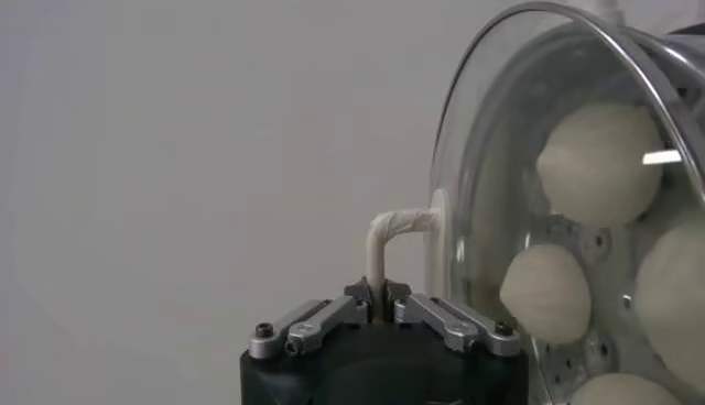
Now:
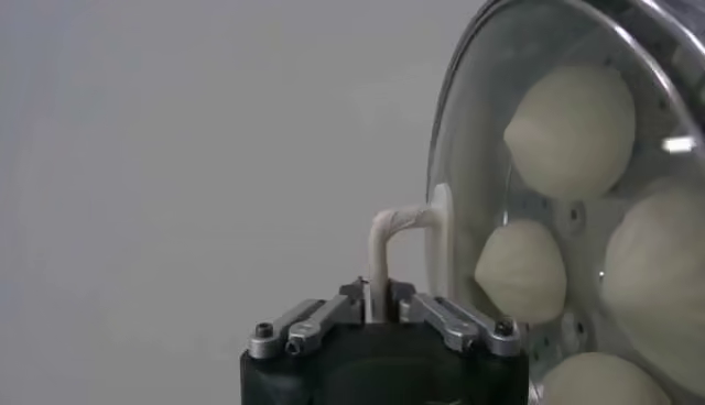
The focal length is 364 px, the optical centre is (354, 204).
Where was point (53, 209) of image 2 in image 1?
[89, 217]
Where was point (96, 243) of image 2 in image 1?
[126, 251]
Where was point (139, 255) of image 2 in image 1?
[166, 264]
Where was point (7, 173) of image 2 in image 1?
[49, 181]
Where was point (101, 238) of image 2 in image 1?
[132, 246]
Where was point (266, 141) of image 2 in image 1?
[292, 159]
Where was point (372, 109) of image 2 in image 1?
[396, 131]
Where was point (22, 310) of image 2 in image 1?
[54, 313]
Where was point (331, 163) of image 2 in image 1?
[354, 182]
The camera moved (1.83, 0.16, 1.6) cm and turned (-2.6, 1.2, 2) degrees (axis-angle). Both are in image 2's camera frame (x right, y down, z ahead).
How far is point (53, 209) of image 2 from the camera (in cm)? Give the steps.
Match in image 1: (89, 217)
Lens distortion: small
Without the rotation = (89, 217) rotated by (2.6, -1.2, -2) degrees = (78, 210)
Shift in x = 78 - 53 = 25 px
Pixels from centre = 78 - 354 = -276 px
Depth = (focal length · move right - pixels from centre · move ahead) / shift = (364 · 1.83 - (-276) · 1.6) / 25 = (666.12 - (-441.6)) / 25 = 1107.72 / 25 = 44.3 cm
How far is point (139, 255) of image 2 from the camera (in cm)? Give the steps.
Match in image 1: (166, 264)
Lens distortion: small
Without the rotation = (166, 264) rotated by (2.6, -1.2, -2) degrees = (160, 254)
Shift in x = 160 - 139 = 21 px
Pixels from centre = 160 - 354 = -194 px
Depth = (focal length · move right - pixels from centre · move ahead) / shift = (364 · 1.83 - (-194) · 1.6) / 21 = (666.12 - (-310.4)) / 21 = 976.52 / 21 = 46.5 cm
